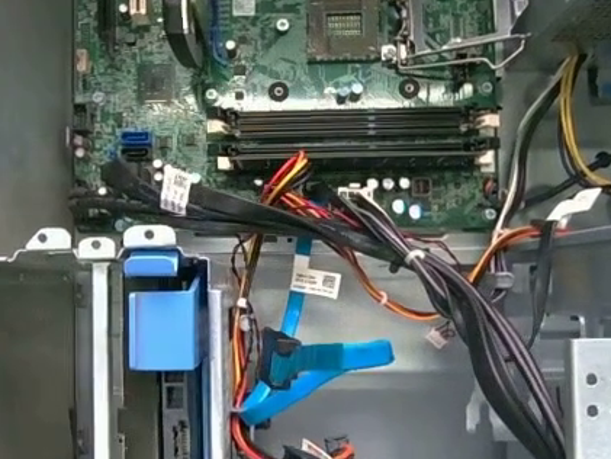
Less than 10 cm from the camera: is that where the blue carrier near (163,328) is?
no
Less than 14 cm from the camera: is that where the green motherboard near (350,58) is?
no
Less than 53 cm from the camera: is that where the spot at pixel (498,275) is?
yes
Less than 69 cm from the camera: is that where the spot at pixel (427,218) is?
yes
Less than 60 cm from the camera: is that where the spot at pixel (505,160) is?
yes
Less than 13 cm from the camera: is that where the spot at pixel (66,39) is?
no
